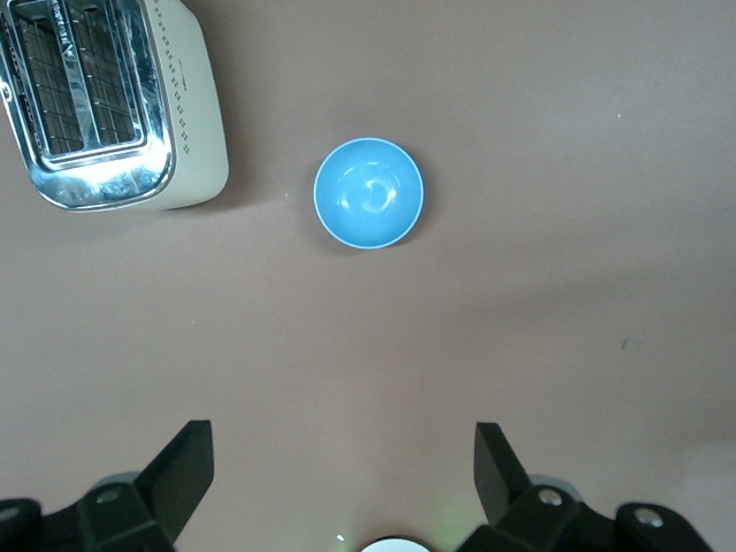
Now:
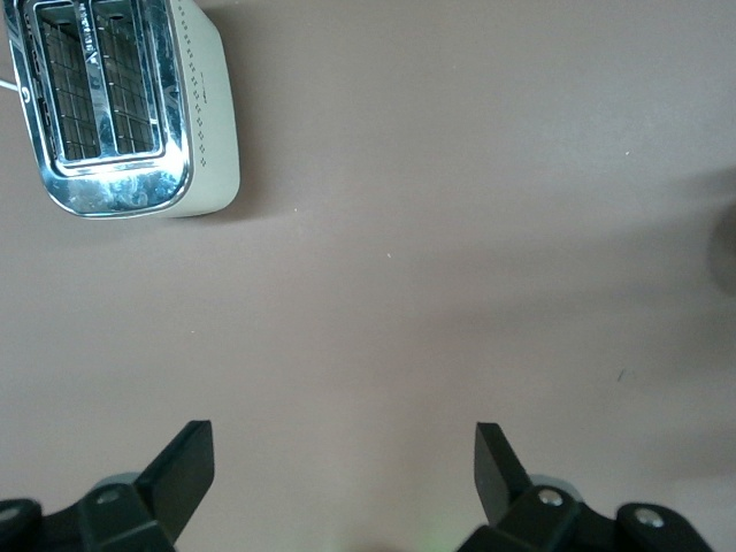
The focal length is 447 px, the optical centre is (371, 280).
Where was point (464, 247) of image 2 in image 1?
[457, 222]
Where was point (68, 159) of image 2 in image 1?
[53, 154]
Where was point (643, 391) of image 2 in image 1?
[648, 358]
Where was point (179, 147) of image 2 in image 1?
[161, 135]
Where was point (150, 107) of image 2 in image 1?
[128, 97]
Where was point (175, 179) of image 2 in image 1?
[158, 168]
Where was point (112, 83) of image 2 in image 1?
[90, 75]
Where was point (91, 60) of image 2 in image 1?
[67, 53]
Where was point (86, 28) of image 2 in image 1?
[60, 21]
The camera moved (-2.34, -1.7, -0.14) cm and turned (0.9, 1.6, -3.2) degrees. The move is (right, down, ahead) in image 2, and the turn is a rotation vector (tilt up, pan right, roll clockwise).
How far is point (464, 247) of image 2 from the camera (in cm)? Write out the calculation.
In image 1: (457, 222)
Lens distortion: small
Corrected for the turn = (457, 222) rotated by (-0.9, -1.6, 3.2) degrees = (447, 234)
Parallax in x = 447 - 464 = -17 px
Pixels from centre = 447 - 371 = 76 px
Depth = (focal length * move right - pixels from centre * move ahead) / parallax = (447 * (-2.34) - 76 * (-0.14)) / (-17) = (-1045.98 - (-10.64)) / (-17) = -1035.34 / (-17) = 60.9 cm
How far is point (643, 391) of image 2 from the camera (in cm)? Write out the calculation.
In image 1: (648, 358)
Lens distortion: small
Corrected for the turn = (648, 358) rotated by (-0.9, -1.6, 3.2) degrees = (627, 379)
Parallax in x = 627 - 643 = -16 px
Pixels from centre = 627 - 371 = 256 px
Depth = (focal length * move right - pixels from centre * move ahead) / parallax = (447 * (-2.34) - 256 * (-0.14)) / (-16) = (-1045.98 - (-35.84)) / (-16) = -1010.14 / (-16) = 63.1 cm
